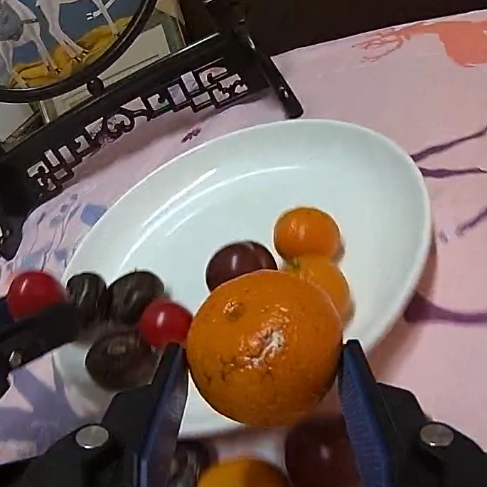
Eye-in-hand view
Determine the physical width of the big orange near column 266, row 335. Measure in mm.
Approximately 41 millimetres.
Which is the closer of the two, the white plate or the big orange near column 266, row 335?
The big orange.
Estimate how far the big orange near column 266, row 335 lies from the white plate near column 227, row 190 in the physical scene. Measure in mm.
Approximately 254 millimetres.
